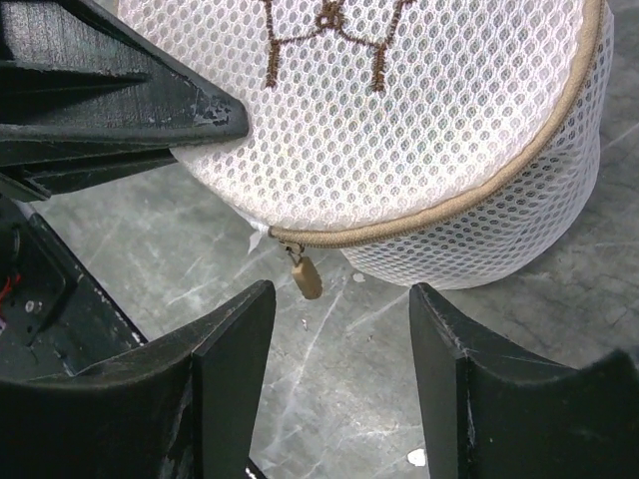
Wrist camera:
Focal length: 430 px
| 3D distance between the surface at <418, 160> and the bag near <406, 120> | 1.4 cm |
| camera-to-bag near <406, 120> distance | 13.6 cm |
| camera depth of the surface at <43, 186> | 16.6 cm |
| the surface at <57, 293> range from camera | 39.6 cm |
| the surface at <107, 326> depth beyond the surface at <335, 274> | 8.8 cm |
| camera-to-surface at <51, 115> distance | 14.4 cm |
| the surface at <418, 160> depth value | 13.3 cm |
